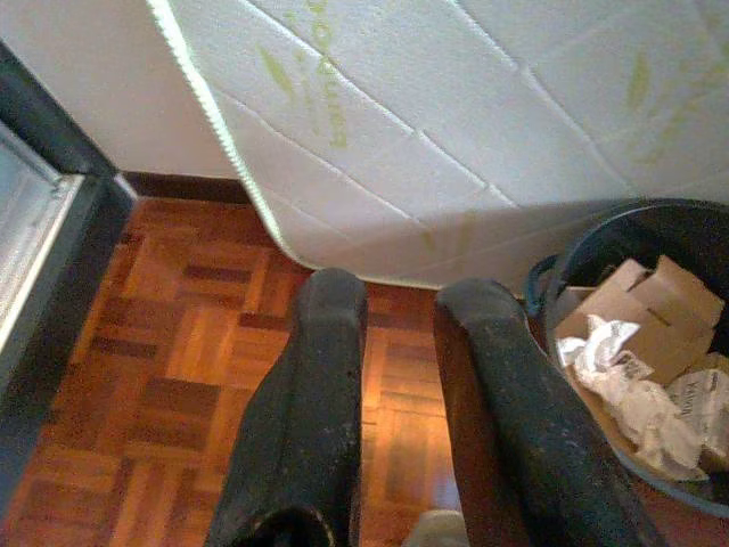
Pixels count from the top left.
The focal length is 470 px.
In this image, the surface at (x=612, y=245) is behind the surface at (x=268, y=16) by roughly 17.5 centimeters.
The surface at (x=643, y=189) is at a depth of 45.8 centimeters.
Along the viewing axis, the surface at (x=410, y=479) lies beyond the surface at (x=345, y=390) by 58.2 centimeters.
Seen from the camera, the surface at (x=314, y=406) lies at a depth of 6.1 centimeters.
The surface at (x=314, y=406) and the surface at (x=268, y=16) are 35.6 centimeters apart.
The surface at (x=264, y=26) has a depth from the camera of 34.9 centimeters.
